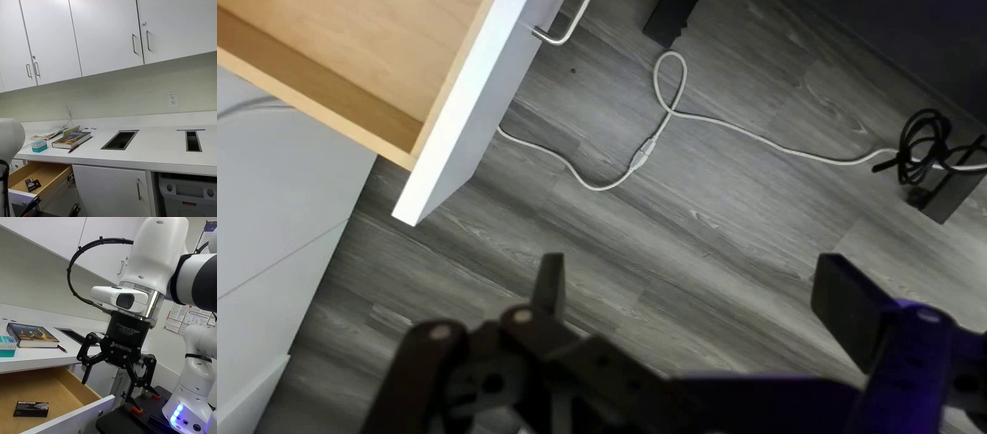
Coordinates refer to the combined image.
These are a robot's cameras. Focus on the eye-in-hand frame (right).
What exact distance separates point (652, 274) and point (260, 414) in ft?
4.138

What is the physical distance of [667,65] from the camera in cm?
107.2

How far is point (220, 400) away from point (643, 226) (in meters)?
1.045

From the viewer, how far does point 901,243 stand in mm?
1214

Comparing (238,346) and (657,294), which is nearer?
(238,346)

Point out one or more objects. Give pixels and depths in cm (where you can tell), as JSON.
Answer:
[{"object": "silver bar handle", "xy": [557, 40]}, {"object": "pale cable", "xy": [642, 155]}, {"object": "kitchen drawer", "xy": [384, 47], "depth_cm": 41.2}]

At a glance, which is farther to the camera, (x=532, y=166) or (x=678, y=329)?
(x=678, y=329)

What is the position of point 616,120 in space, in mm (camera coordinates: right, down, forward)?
(33, -231, 1114)

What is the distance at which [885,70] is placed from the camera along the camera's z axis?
1.060m

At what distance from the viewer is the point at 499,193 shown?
1191 millimetres

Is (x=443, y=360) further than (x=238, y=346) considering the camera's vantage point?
No

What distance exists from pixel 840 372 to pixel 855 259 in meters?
0.362

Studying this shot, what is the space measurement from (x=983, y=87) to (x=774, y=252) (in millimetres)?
924

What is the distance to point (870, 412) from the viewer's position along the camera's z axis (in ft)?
0.246

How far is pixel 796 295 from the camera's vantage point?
126.9 cm

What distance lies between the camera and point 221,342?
33.71 inches

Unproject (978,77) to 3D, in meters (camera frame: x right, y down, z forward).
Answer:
(0.272, -0.101, 0.337)

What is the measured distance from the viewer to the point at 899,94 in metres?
1.078
